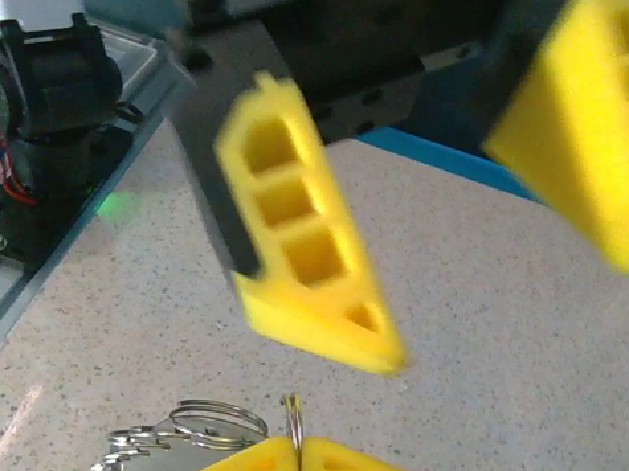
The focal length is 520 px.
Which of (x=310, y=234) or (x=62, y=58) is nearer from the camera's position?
(x=310, y=234)

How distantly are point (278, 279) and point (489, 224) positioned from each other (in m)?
0.559

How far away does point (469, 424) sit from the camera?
413mm

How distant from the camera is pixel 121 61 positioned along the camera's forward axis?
2.105 ft

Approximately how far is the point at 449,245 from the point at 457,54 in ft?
1.399

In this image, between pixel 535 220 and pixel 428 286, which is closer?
pixel 428 286

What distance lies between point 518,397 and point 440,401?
0.078 m

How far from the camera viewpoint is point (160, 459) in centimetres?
32.3

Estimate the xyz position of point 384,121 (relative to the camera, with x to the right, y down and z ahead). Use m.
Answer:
(0.022, -0.036, 0.168)

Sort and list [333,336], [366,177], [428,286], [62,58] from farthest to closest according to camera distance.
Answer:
[366,177] → [428,286] → [62,58] → [333,336]

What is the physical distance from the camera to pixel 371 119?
16.4 cm

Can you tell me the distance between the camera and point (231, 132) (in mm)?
101

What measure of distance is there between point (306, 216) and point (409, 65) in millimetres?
71

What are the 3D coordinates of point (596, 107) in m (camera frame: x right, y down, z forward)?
(0.064, -0.029, 0.121)

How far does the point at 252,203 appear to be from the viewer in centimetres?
10.0

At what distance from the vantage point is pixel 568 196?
5.40 inches

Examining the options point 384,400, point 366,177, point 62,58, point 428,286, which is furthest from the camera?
point 366,177

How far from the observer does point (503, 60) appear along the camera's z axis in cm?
14.7

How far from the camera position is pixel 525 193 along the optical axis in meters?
0.697

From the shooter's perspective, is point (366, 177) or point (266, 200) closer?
point (266, 200)

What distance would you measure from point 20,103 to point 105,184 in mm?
131

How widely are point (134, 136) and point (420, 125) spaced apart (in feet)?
1.243

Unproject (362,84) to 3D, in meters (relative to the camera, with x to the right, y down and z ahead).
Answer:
(0.013, -0.043, 0.151)
